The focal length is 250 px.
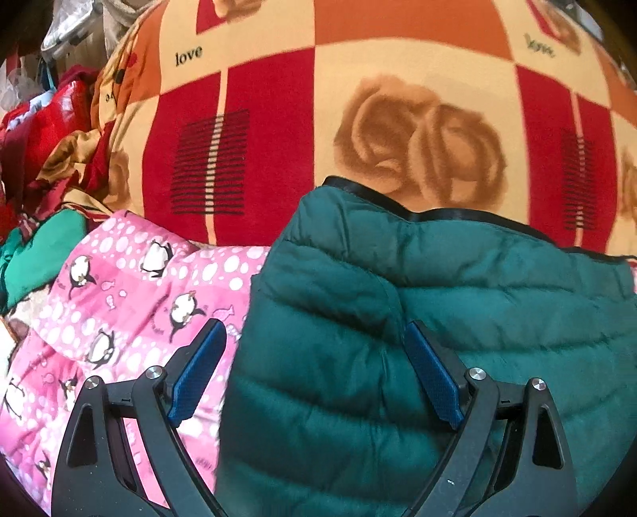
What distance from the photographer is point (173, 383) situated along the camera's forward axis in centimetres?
6.5

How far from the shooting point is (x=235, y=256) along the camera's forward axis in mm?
257

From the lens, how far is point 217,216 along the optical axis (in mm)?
290

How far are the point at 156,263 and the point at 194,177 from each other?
0.403 ft

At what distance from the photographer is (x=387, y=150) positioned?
0.763 feet

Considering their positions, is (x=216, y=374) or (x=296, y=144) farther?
(x=296, y=144)

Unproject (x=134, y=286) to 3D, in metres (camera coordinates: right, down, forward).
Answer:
(-0.224, 0.032, 0.243)

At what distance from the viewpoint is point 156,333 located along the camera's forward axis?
7.78 inches

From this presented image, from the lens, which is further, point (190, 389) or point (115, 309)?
point (115, 309)

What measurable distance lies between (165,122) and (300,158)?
23.8 centimetres

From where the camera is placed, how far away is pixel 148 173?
11.63 inches

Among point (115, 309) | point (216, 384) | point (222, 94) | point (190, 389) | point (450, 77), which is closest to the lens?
point (190, 389)

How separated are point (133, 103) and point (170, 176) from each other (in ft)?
0.645

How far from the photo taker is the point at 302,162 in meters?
0.256

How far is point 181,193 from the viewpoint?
0.956 ft

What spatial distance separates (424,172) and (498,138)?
0.112 metres

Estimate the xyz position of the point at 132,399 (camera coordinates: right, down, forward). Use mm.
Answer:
(-59, 45, 53)

